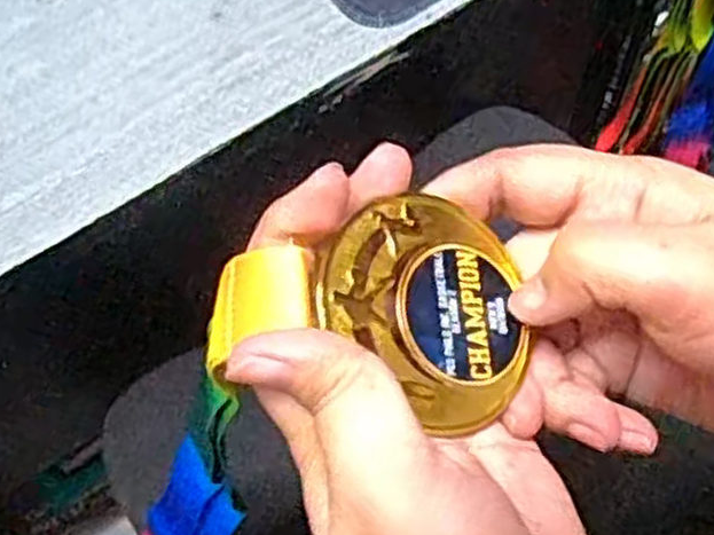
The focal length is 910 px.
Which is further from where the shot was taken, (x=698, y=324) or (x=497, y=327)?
(x=497, y=327)

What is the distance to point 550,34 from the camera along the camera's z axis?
0.651 m

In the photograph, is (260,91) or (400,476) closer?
(400,476)

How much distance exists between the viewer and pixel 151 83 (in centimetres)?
41.3

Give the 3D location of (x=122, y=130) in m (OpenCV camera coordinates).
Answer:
(-0.100, -0.058, 0.400)

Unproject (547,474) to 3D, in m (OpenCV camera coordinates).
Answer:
(0.052, 0.056, 0.241)

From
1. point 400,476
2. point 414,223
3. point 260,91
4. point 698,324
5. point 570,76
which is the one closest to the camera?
point 400,476

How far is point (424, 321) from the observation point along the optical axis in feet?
0.791

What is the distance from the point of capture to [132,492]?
50.6 centimetres

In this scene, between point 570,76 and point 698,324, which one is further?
point 570,76

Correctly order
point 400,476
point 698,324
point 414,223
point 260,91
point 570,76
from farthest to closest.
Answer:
1. point 570,76
2. point 260,91
3. point 414,223
4. point 698,324
5. point 400,476

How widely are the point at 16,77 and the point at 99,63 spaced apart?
37mm

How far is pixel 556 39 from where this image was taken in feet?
2.141

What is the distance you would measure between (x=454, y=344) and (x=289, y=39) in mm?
223

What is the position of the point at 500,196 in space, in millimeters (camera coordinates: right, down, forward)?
(40, -19, 256)

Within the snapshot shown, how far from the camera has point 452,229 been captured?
0.825 ft

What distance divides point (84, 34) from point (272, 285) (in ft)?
0.830

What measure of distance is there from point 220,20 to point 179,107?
0.169ft

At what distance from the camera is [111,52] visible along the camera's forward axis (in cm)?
42.3

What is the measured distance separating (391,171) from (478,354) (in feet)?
0.177

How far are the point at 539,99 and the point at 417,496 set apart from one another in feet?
1.711

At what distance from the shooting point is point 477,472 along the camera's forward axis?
19.8 cm

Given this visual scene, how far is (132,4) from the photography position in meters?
0.436
